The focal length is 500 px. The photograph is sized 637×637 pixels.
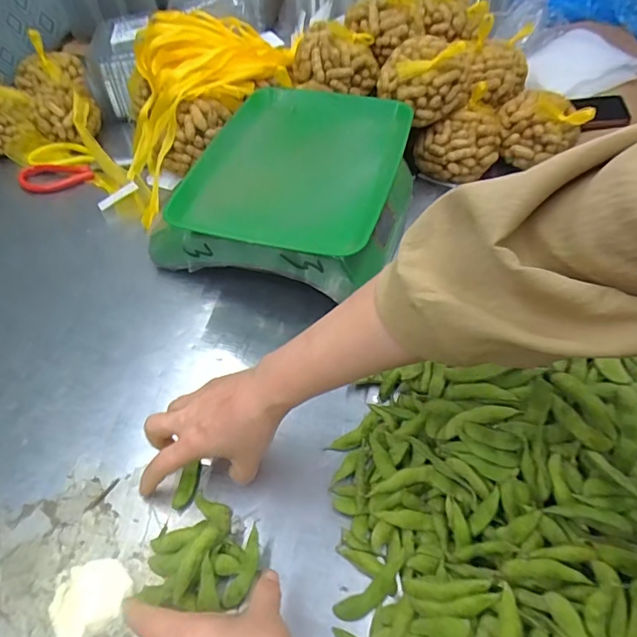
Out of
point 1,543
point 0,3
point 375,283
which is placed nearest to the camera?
point 375,283

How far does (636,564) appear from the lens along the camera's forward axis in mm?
327

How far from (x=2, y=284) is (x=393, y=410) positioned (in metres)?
0.511

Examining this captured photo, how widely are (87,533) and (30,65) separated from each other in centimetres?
77.2

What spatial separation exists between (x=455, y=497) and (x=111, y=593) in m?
0.283

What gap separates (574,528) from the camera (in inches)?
13.92

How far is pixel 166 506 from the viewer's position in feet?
1.439

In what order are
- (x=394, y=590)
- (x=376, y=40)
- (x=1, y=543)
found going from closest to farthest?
(x=394, y=590), (x=1, y=543), (x=376, y=40)

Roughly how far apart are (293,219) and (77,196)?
38.6 centimetres

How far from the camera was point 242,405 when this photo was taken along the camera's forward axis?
38.8 cm

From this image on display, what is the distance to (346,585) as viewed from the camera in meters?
0.393

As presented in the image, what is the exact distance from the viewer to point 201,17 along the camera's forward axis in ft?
2.276

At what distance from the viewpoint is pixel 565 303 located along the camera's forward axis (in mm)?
256

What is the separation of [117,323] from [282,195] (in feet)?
0.793

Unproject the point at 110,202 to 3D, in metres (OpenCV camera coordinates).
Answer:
(-0.291, -0.162, 0.699)

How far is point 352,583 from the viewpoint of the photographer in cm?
39.3

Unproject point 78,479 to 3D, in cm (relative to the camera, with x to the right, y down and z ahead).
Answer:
(-22.2, 14.8, 46.0)

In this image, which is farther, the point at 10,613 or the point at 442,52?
the point at 442,52

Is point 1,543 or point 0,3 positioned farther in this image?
point 0,3

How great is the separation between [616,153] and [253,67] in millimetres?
608

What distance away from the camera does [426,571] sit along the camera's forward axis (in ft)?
1.254

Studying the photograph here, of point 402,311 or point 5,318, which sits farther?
point 5,318

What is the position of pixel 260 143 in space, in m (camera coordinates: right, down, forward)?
(-0.071, -0.215, 0.613)
